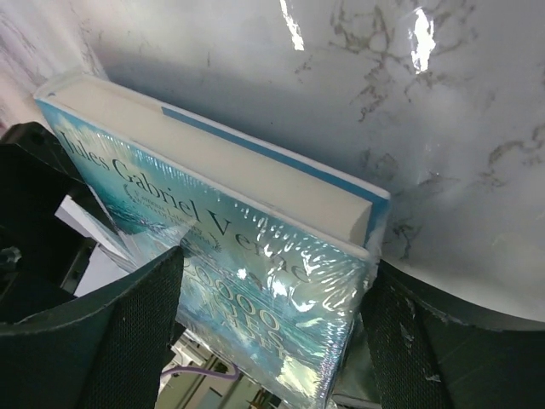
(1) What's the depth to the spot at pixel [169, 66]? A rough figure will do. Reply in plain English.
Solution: The scene depth at the spot at pixel [169, 66] is 13 cm.
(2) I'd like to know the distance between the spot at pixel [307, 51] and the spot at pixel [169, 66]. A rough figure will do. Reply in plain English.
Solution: distance from the spot at pixel [307, 51] to the spot at pixel [169, 66] is roughly 7 cm
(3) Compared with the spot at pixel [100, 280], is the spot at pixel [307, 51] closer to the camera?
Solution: yep
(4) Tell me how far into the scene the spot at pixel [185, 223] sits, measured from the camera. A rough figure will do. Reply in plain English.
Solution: In camera coordinates, the spot at pixel [185, 223] has a depth of 13 cm.
